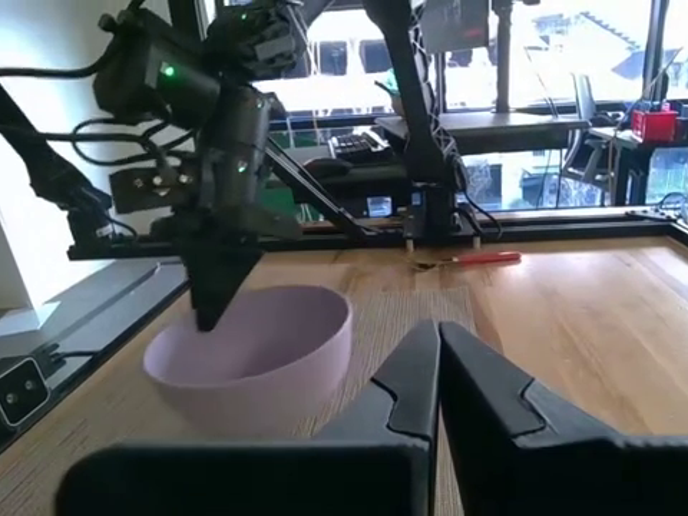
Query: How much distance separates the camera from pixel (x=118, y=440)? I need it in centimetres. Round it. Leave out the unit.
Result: 39
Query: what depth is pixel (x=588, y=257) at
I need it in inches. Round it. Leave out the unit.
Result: 26
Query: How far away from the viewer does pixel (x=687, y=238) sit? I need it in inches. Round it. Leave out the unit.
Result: 26
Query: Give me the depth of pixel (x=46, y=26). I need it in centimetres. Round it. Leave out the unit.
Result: 279
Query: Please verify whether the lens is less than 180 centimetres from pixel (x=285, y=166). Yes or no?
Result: Yes.
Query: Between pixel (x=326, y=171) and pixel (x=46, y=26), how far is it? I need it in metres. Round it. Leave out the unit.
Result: 2.59
